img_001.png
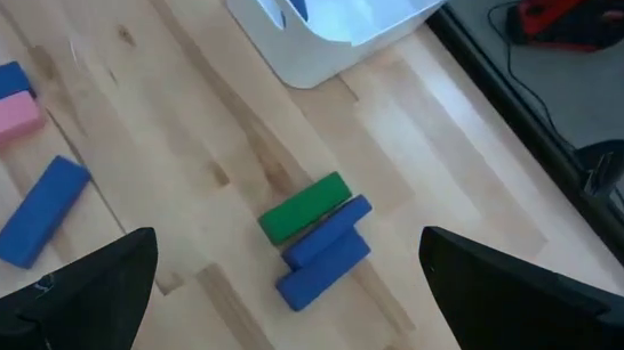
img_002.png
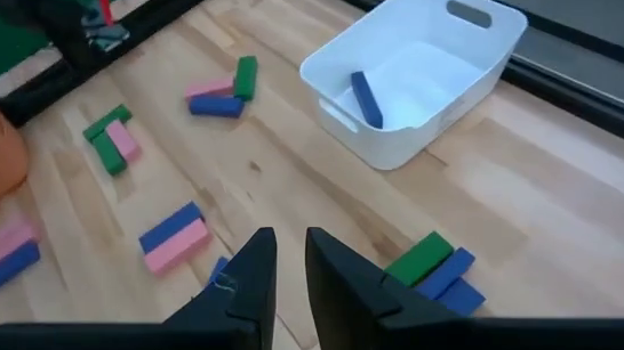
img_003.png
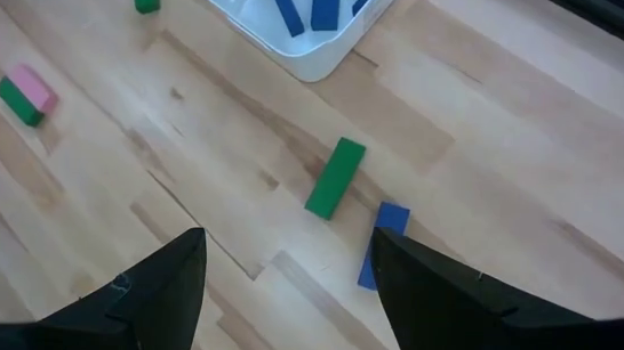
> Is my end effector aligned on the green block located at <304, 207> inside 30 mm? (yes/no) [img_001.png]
no
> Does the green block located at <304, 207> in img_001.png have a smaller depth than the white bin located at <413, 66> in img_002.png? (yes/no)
yes
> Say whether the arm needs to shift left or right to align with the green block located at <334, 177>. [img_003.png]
right
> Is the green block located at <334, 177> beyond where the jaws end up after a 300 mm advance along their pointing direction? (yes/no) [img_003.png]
no
